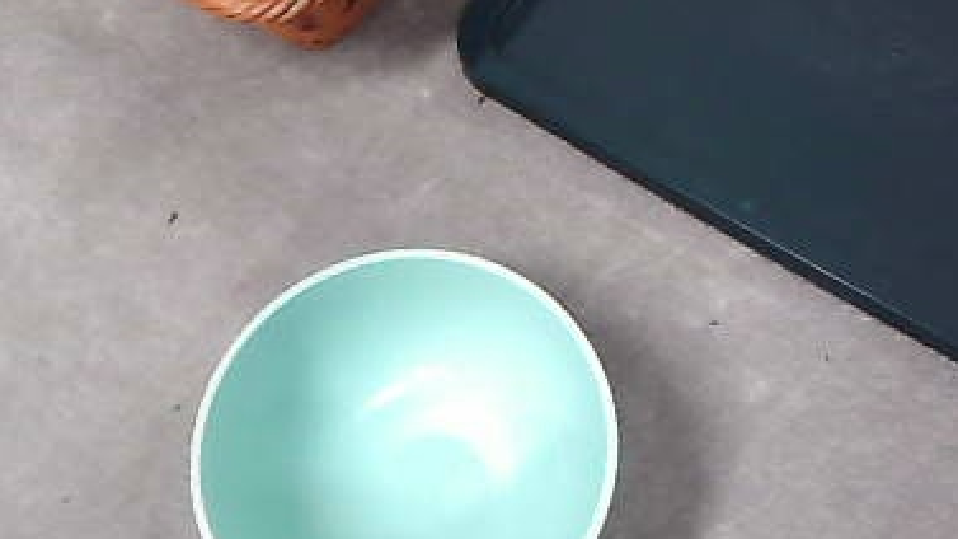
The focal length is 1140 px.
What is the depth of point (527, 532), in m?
0.336
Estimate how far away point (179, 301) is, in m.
0.416
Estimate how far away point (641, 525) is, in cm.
34.6
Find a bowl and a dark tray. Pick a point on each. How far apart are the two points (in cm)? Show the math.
Bowl: pixel (405, 433), depth ≈ 37.4 cm
Dark tray: pixel (827, 24), depth ≈ 38.6 cm
Offset across the image ≈ 19.7 cm
Depth offset = 38.6 - 37.4 = 1.2 cm
Straight-line distance = √(offset across the image² + depth offset²) = √(19.7² + 1.2²) = 19.7 cm
